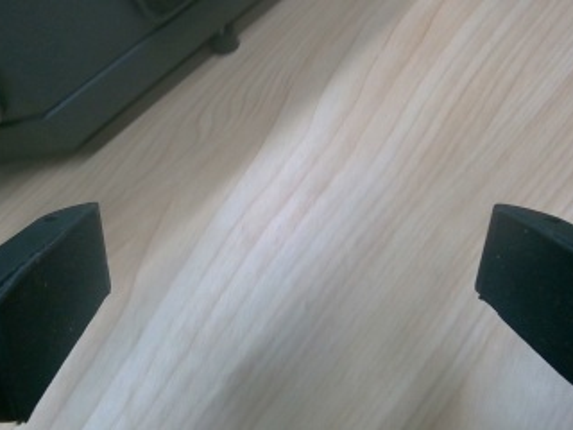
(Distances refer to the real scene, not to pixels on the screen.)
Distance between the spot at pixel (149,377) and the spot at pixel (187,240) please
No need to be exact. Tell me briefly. roughly 56 millimetres
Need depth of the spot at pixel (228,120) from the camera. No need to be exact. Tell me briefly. I'd say 201 millimetres.
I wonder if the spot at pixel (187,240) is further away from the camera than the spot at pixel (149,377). Yes.
